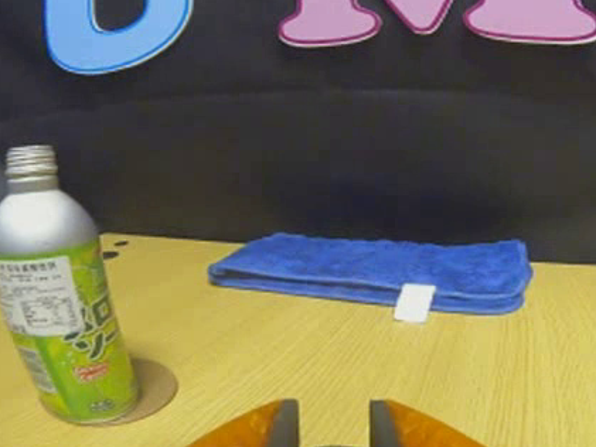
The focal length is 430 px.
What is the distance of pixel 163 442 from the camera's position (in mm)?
196

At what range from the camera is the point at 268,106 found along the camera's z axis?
51.0 centimetres

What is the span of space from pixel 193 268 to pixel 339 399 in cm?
31.4

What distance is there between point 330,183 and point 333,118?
0.307ft

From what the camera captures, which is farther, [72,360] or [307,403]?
[307,403]

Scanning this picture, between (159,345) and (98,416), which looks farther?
(159,345)

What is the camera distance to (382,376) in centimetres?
26.4

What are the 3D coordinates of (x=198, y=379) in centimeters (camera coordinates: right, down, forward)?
(-6.9, 11.7, 26.5)

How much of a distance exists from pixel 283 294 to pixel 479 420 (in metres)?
0.25

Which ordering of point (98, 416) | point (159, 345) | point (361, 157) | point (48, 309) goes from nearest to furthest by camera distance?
point (48, 309) → point (98, 416) → point (159, 345) → point (361, 157)

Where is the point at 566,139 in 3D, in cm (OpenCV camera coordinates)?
(29.5, -11.6, 39.8)

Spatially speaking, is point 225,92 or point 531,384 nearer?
point 531,384

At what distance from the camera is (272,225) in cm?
58.9

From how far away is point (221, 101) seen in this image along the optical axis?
0.53 m

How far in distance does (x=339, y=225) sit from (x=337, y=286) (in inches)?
5.95

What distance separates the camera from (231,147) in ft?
1.82

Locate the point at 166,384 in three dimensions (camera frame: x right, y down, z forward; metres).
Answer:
(-0.090, 0.118, 0.257)

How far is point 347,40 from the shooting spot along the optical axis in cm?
43.9

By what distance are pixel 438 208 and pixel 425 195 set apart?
24mm

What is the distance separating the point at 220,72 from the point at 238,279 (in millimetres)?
294

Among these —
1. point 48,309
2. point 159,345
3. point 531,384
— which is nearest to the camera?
point 48,309

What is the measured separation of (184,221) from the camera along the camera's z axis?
2.099ft

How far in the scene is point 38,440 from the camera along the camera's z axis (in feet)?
0.59
